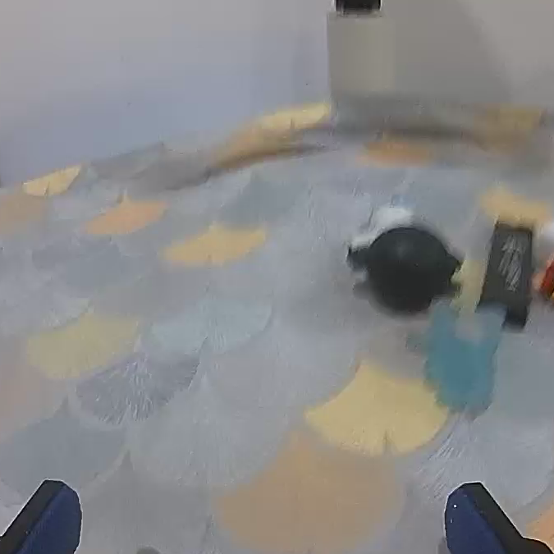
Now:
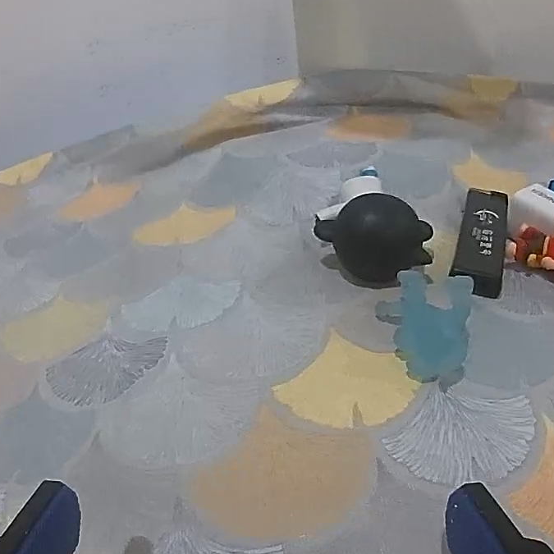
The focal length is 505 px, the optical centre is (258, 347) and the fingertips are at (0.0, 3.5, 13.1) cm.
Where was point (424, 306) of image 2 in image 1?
[452, 337]
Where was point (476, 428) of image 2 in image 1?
[500, 458]
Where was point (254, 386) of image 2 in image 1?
[284, 410]
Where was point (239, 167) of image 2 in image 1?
[269, 190]
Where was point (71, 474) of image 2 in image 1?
[99, 489]
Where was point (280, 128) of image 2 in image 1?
[310, 152]
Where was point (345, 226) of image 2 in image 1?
[378, 255]
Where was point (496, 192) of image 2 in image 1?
[522, 225]
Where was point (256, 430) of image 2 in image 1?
[286, 454]
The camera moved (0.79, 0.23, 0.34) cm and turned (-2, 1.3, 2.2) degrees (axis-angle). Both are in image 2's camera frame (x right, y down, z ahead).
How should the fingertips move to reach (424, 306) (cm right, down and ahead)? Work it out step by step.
Same point in image 1: (452, 337)
Lens distortion: too large to triangulate
Estimated depth ≈ 17.8 cm
Right of the camera ≈ 6.1 cm
Down from the camera ≈ -1.5 cm
Offset = (right, down, depth) − fingertips = (6.1, -1.5, 17.8) − (0.0, 3.5, 13.1) = (6.1, -5.0, 4.7) cm
Would closing now pinch that exact spot? no
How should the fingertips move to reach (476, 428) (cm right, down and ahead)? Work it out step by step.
Same point in image 1: (500, 458)
Lens distortion: too large to triangulate
Estimated depth ≈ 15.9 cm
Right of the camera ≈ 7.4 cm
Down from the camera ≈ 2.8 cm
Offset = (right, down, depth) − fingertips = (7.4, 2.8, 15.9) − (0.0, 3.5, 13.1) = (7.4, -0.7, 2.8) cm
Would closing now pinch that exact spot? no
